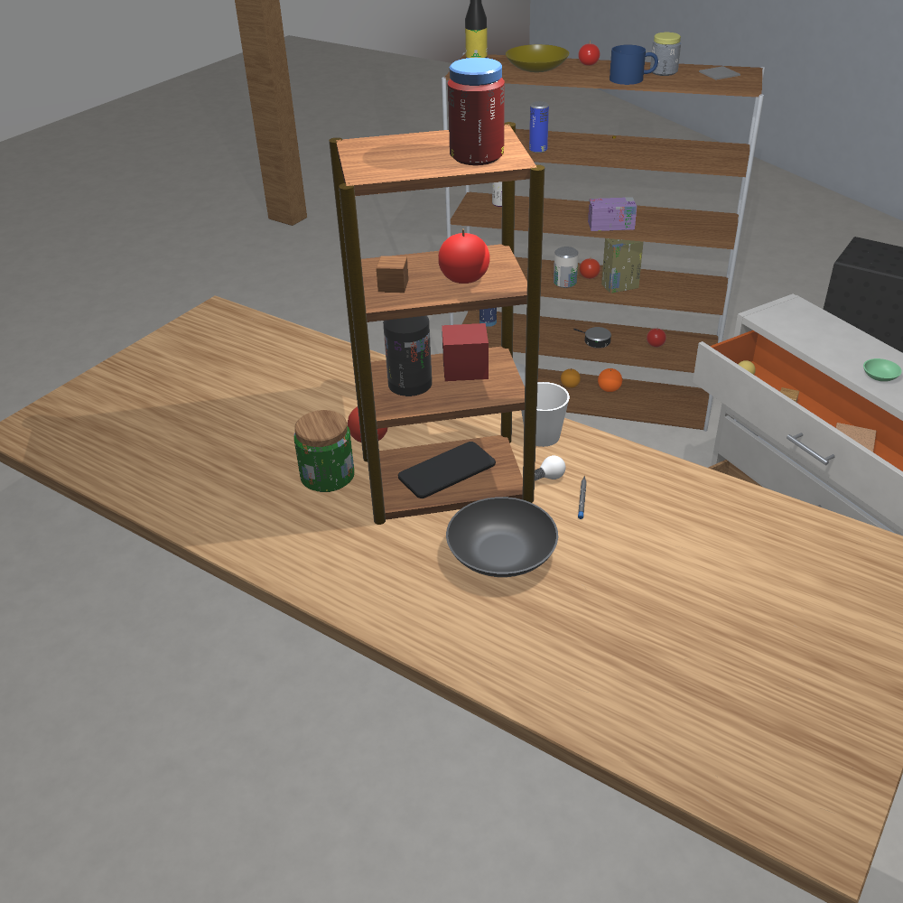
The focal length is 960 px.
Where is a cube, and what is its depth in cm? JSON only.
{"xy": [392, 274], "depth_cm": 128.1}
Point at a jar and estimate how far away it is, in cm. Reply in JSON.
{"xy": [476, 111], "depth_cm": 114.1}
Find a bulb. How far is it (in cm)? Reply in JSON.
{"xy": [551, 469], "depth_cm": 152.1}
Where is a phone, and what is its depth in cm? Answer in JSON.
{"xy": [446, 470], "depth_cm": 153.7}
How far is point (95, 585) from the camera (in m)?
2.680
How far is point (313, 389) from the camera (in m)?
1.767
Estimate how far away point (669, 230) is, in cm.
286.0
